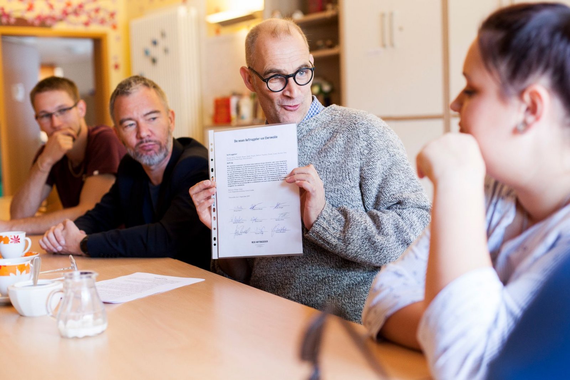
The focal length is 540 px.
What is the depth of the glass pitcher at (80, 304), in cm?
100.2
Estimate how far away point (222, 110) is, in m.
5.668
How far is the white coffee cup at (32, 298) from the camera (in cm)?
115.3
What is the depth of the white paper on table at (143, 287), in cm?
137.7
